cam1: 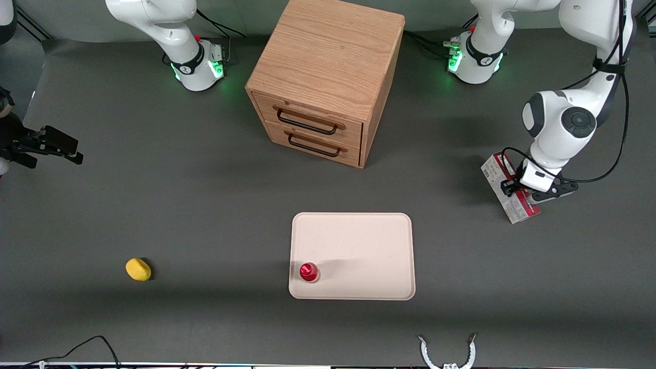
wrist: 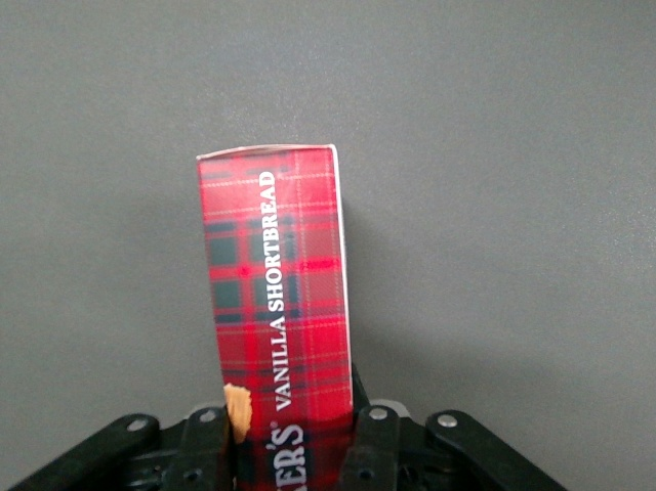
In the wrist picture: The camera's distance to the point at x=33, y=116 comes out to 21 cm.
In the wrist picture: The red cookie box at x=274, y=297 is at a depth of 11 cm.
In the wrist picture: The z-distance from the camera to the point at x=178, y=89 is 21 cm.
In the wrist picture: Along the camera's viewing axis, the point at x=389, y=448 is 10 cm out.
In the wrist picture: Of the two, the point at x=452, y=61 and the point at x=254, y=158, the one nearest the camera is the point at x=254, y=158.
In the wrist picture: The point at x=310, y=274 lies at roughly 11 cm from the camera.
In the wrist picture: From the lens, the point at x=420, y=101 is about 21 cm away.
